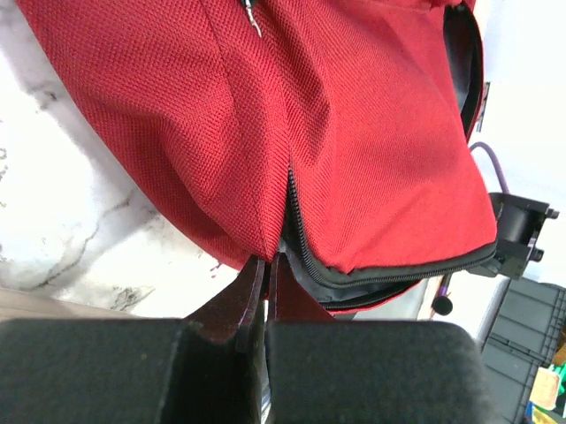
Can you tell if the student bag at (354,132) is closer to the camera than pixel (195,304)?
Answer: yes
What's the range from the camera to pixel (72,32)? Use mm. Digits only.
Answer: 92
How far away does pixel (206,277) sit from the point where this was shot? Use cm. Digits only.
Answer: 20.7
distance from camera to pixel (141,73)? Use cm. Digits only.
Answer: 9.8
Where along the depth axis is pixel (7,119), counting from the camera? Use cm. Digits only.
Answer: 11.1
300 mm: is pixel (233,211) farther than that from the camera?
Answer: no
